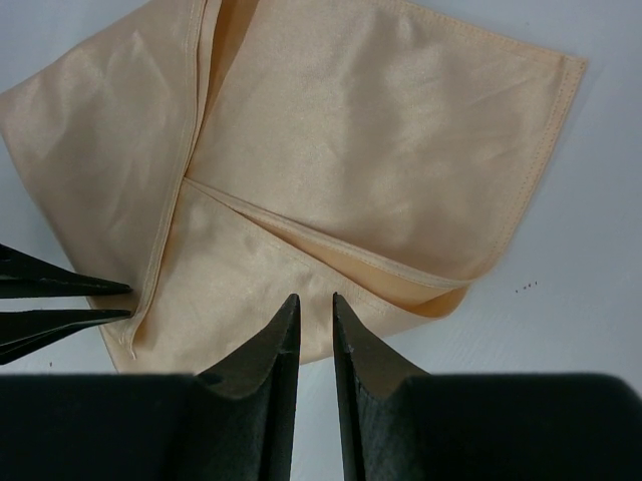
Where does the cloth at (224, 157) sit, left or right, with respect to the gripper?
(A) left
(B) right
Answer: A
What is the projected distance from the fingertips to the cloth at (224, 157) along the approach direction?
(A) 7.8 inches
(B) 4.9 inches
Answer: B
